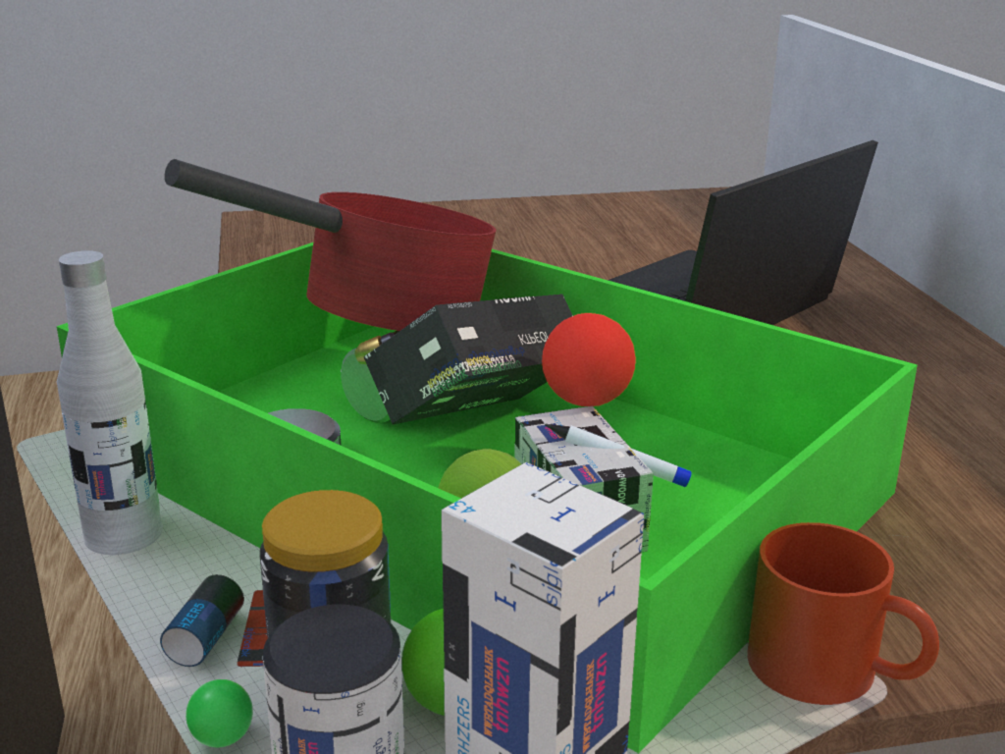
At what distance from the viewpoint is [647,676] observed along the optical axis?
683 mm

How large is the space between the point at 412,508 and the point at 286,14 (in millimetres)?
2613

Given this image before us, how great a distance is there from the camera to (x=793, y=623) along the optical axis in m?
0.729

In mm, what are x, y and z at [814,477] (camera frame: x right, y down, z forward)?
(220, 71, 816)

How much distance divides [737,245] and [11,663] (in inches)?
48.05

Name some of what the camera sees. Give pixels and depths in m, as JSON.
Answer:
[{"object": "ball", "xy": [219, 713], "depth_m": 0.686}, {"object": "battery", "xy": [202, 620], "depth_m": 0.771}]

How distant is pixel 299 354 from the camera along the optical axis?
1.222 metres

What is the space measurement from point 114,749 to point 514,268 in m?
1.273

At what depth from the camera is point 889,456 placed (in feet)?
3.102

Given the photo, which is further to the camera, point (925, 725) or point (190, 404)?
point (190, 404)

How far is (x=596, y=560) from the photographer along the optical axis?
0.561 m

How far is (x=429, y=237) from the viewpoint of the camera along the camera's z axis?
102.6cm

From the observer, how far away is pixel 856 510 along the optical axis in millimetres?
915

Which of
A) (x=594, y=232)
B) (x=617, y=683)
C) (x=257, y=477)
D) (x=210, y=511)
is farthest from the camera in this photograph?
(x=594, y=232)

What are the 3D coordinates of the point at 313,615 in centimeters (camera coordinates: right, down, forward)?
(-10.6, 13.3, 64.7)

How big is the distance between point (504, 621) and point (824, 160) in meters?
0.811

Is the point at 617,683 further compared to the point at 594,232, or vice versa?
the point at 594,232

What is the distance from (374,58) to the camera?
3.209 m
